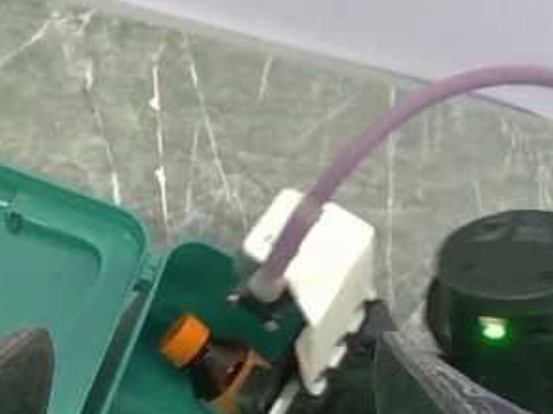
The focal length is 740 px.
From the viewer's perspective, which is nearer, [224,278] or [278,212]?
[278,212]

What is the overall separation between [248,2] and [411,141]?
0.217 meters

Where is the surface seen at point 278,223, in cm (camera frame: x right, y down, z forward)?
(0.0, 0.7, 30.4)

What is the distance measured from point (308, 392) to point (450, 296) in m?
0.093

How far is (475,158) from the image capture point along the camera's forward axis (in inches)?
32.06

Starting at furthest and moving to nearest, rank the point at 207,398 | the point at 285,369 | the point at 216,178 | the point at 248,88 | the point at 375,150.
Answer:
1. the point at 375,150
2. the point at 248,88
3. the point at 216,178
4. the point at 207,398
5. the point at 285,369

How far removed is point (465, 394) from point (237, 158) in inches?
21.51

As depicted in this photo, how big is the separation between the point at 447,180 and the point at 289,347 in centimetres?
48.0

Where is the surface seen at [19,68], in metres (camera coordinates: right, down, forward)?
(-0.203, -0.109, 0.578)

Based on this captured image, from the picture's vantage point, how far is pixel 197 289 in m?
0.457

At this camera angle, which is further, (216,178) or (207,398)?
(216,178)

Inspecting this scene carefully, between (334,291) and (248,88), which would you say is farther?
(248,88)

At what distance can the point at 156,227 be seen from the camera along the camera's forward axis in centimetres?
56.4

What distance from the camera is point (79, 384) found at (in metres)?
0.348

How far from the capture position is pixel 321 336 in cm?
30.3

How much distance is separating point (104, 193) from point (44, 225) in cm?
14.6

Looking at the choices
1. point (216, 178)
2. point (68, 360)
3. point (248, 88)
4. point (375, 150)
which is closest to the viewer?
point (68, 360)

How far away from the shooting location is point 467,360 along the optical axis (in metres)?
0.266

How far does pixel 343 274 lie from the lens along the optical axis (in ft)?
0.983

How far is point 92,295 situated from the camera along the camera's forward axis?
15.44 inches

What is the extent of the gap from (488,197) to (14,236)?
53.2 cm

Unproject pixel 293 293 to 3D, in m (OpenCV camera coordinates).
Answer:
(0.006, 0.035, 0.292)

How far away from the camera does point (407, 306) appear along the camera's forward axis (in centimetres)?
65.3
